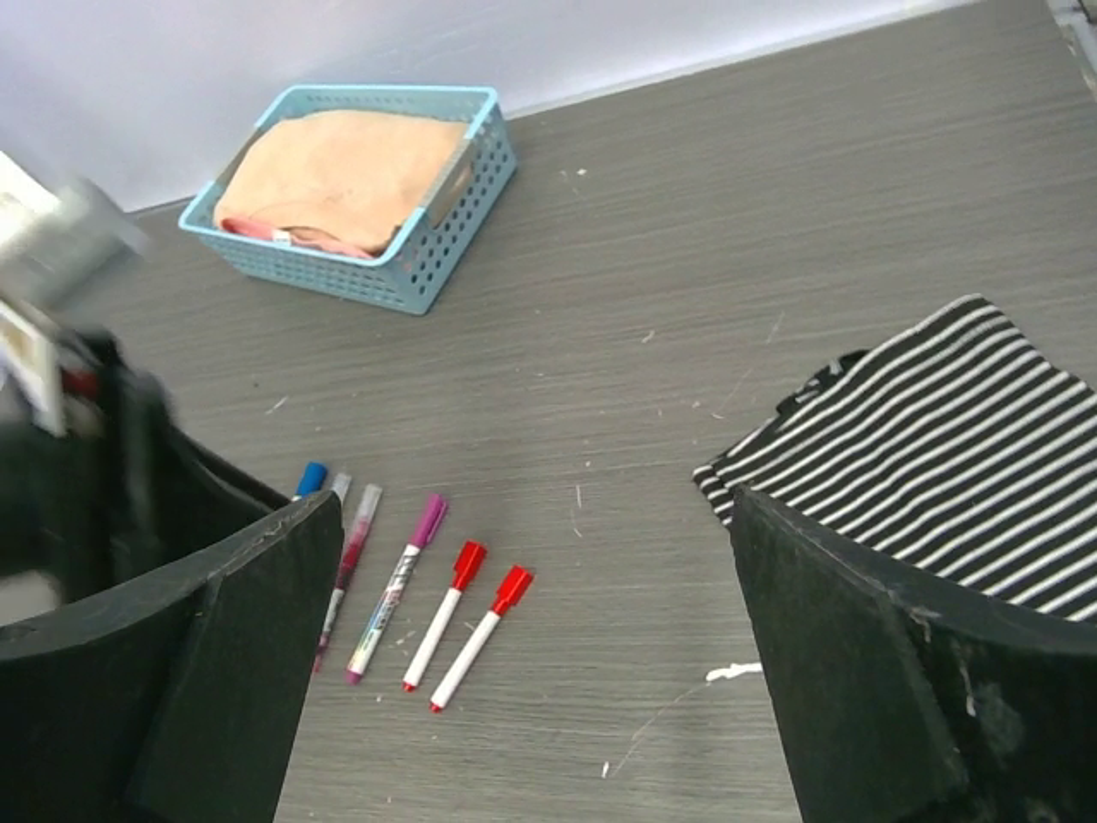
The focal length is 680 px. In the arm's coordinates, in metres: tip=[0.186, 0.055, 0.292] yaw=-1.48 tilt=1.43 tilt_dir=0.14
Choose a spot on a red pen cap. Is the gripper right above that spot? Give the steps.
Red pen cap: pixel (473, 552)
Going straight down, the gripper lands at: (694, 699)
Gap right in the image ≈ -0.137 m
Gap up in the image ≈ 0.099 m
Image right, in the arm's axes = (cos(yaw), sin(yaw)) = (cos(-1.48), sin(-1.48)) = (0.091, -0.996)
Image up, in the arm's axes = (-sin(yaw), cos(yaw)) = (0.996, 0.091)
Move = gap right × image right + gap up × image up = -0.137 × (0.091, -0.996) + 0.099 × (0.996, 0.091) = (0.086, 0.145) m
New position = tip + move = (0.186, 0.055) + (0.086, 0.145) = (0.272, 0.200) m
Length of the move = √(0.086² + 0.145²) = 0.169 m
Lined up (within 0.02 m)? 0.169 ≥ 0.02, so no
